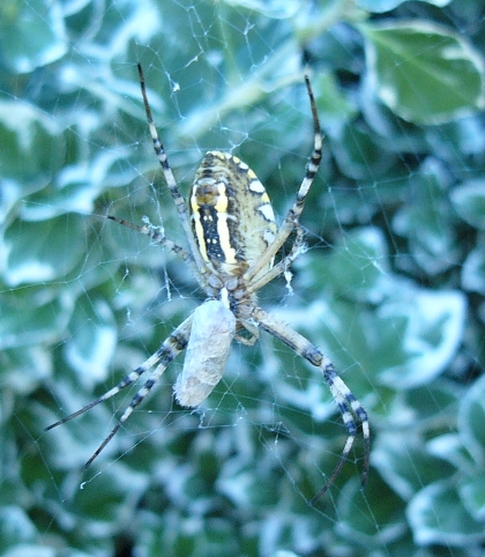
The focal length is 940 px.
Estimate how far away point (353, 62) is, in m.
0.12
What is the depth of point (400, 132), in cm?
11.7
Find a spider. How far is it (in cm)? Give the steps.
Position in the image: (230, 282)
Opposite edges: (140, 67), (313, 500)
Span in the image = √((313 − 140)² + (500 − 67)²) = 466 px
Real span ≈ 5.5 cm
Distance from the camera = focal length × real span ÷ span in the image = 940 × 5.5 ÷ 466 = 11.1 cm
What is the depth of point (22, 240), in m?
0.10
